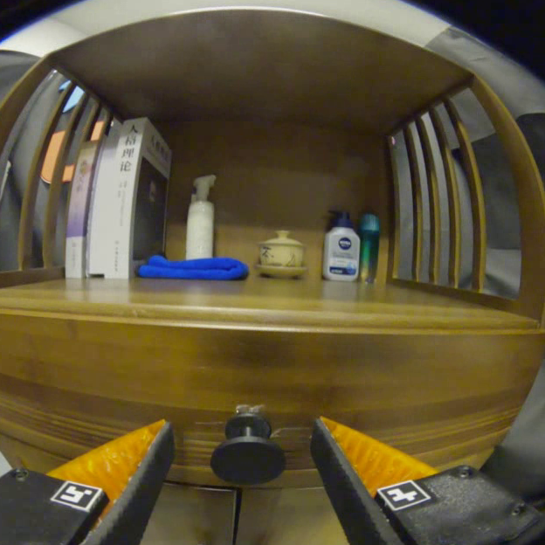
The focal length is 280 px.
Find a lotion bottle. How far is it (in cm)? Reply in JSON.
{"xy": [341, 250], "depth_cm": 44.4}
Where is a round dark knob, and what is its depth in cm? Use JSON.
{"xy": [248, 451], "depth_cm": 11.6}
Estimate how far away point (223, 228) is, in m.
0.473
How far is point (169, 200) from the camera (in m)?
0.457
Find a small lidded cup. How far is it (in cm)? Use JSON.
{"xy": [282, 253], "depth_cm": 40.5}
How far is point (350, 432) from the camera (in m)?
0.124
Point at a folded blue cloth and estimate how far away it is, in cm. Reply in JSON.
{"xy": [193, 268], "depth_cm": 34.3}
